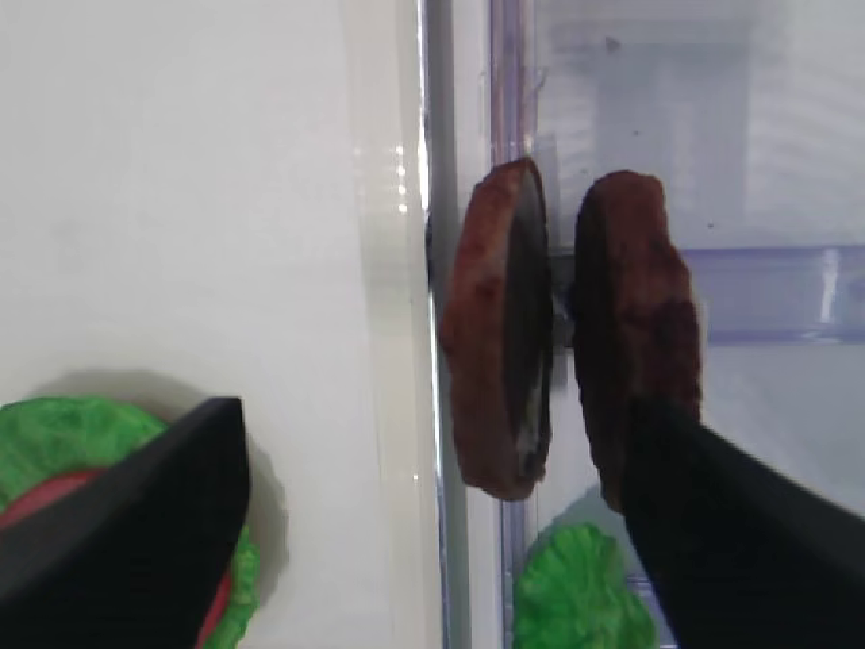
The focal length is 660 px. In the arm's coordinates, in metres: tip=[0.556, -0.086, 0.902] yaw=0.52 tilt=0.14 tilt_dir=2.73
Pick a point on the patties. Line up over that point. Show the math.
Patties: pixel (496, 344)
Spot straight below the gripper: (442, 390)
Offset right in the picture ~ 0.012 m
Offset up in the picture ~ 0.013 m
Picture right, in the arm's axes = (cos(yaw), sin(yaw)) = (cos(0.52), sin(0.52)) = (0.868, 0.497)
Picture up, in the arm's axes = (-sin(yaw), cos(yaw)) = (-0.497, 0.868)
Move = offset right * picture right + offset up * picture up = 0.012 * (0.868, 0.497) + 0.013 * (-0.497, 0.868) = (0.004, 0.017) m
Goal = tip + move = (0.556, -0.086) + (0.004, 0.017) = (0.560, -0.069) m
Length of the move = sqrt(0.004**2 + 0.017**2) = 0.017 m
Lined up to begin with (within 0.02 m)? 0.017 < 0.02, so yes
